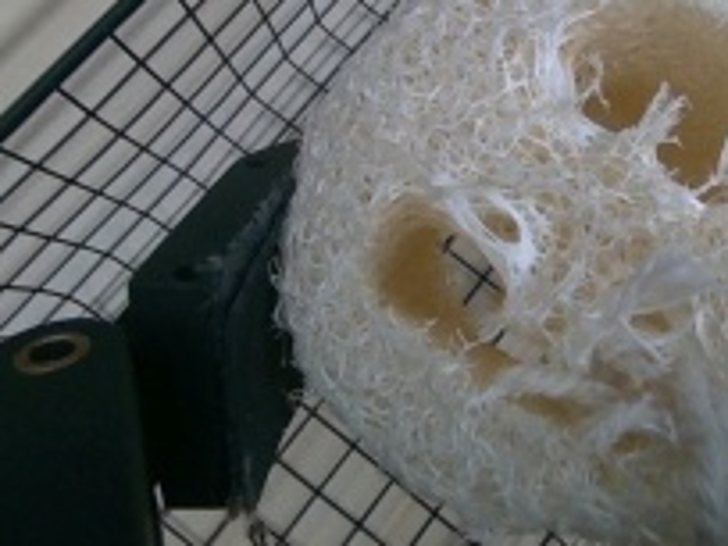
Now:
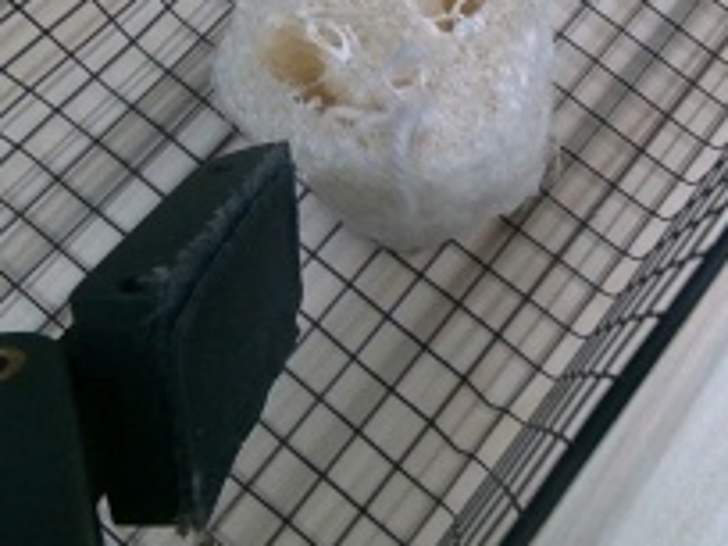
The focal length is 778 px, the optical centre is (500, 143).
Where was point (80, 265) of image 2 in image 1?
hidden
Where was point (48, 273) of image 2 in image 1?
hidden
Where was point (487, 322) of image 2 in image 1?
hidden
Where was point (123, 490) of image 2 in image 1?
on the gripper
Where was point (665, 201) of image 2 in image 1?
out of view
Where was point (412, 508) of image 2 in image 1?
out of view
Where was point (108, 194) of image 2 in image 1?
hidden
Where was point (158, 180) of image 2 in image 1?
hidden
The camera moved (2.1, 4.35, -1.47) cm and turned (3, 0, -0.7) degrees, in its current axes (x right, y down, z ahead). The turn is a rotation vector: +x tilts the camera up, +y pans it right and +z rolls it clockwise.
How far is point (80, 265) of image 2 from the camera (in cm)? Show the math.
Match in image 1: hidden, so can't triangulate
Depth: about 19.7 cm
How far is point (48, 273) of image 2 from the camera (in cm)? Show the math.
Match in image 1: hidden, so can't triangulate
Depth: about 19.6 cm
